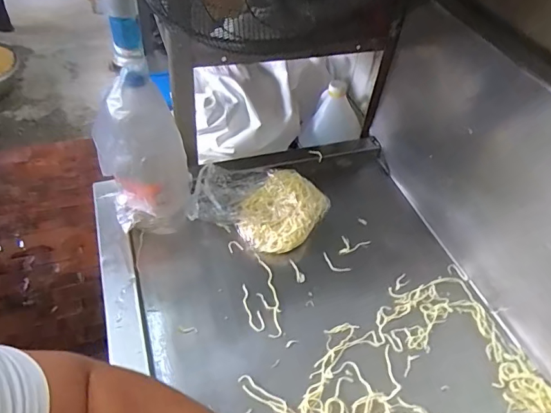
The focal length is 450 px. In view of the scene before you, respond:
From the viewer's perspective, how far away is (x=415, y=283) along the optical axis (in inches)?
30.61

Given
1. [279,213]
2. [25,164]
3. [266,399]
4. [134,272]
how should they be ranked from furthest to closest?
[25,164]
[279,213]
[134,272]
[266,399]

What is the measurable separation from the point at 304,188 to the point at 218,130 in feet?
0.867

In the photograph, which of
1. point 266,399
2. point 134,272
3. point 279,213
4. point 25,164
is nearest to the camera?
point 266,399

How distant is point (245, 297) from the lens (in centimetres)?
73.7

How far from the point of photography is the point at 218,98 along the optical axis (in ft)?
3.304

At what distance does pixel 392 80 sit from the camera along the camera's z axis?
93.2cm

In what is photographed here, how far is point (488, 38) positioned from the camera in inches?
35.66

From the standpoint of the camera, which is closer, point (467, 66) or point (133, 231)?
point (133, 231)

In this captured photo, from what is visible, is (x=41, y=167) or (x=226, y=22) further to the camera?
(x=41, y=167)

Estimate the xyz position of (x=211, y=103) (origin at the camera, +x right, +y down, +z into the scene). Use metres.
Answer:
(-0.141, -0.225, 0.973)

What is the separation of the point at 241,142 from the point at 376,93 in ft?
1.008

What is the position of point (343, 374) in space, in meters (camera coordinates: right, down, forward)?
(0.100, 0.248, 0.662)

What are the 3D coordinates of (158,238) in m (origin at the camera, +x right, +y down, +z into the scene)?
(-0.216, 0.060, 0.811)

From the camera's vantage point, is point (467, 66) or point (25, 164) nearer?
point (467, 66)

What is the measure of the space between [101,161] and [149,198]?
99 mm

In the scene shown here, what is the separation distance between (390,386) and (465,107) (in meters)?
0.692

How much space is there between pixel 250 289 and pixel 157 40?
4.449 feet

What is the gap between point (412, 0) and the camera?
78.8 cm

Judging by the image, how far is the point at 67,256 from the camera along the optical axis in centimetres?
171.2

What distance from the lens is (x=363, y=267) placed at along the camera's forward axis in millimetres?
799

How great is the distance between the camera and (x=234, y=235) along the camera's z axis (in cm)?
80.9

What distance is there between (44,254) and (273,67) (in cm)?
124.6
